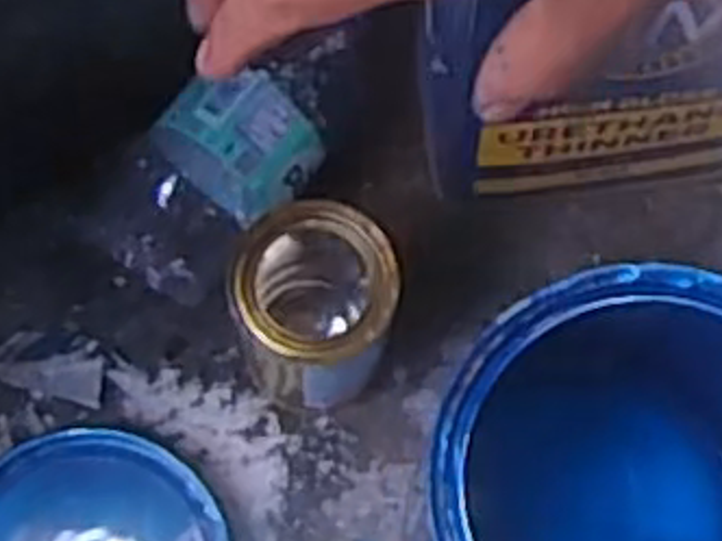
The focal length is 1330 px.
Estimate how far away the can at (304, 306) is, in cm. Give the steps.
Edge pixels: (316, 200), (316, 412)
Physical size ≈ 10.3 cm
Size in the image = 412 - 200 = 212 px
Distance = focal length * physical size / size in the image = 1330 * 10.3 / 212 = 64.6 cm
